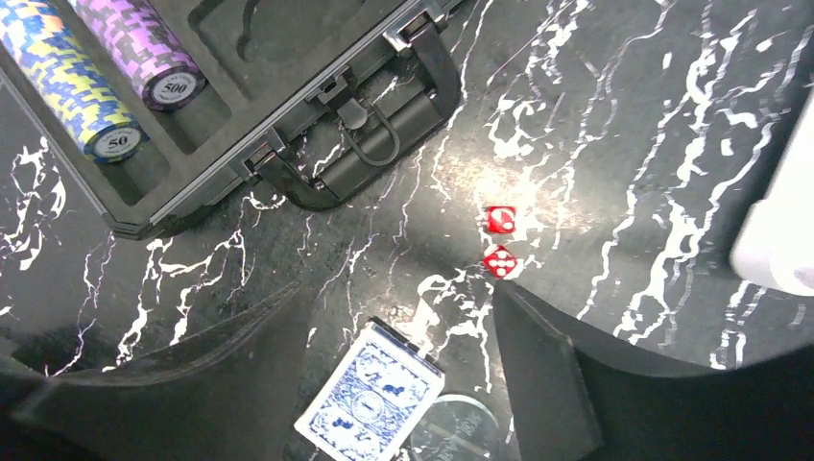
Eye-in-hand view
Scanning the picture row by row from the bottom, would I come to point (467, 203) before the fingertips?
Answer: no
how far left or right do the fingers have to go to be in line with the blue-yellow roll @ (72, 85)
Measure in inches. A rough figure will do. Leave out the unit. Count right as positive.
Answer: -8
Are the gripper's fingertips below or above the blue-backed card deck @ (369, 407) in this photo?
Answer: above
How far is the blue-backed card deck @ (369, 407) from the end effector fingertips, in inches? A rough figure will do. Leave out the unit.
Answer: 7
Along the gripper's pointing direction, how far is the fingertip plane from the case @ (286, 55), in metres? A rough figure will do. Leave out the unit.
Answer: 0.17
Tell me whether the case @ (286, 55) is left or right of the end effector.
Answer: left
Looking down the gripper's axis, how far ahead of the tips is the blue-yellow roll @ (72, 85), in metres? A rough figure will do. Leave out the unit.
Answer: 0.14
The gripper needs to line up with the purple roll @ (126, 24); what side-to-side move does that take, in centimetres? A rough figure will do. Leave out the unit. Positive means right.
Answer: -16
